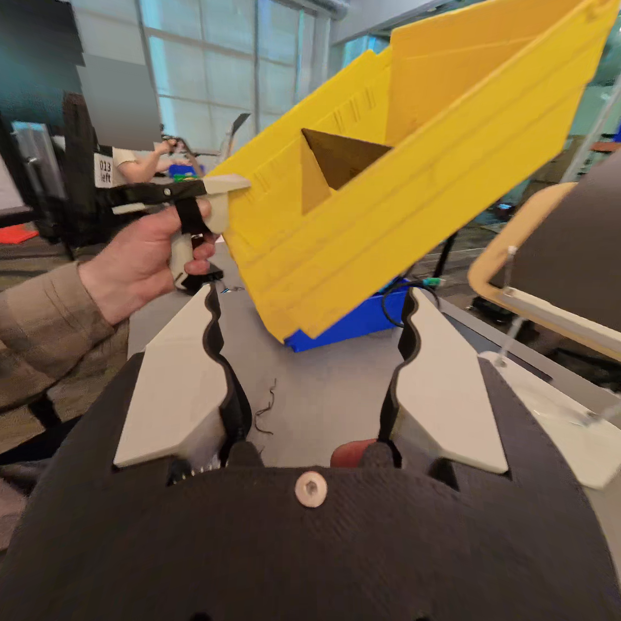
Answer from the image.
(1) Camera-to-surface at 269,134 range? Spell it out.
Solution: eleven inches
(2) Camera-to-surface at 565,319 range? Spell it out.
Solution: thirteen inches
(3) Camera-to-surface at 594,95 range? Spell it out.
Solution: one hundred forty-seven inches
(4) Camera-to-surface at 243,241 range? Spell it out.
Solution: thirteen inches
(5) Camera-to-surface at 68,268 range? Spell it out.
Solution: ten inches
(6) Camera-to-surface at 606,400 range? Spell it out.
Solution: eighteen inches
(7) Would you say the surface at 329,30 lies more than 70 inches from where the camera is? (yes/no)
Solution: yes
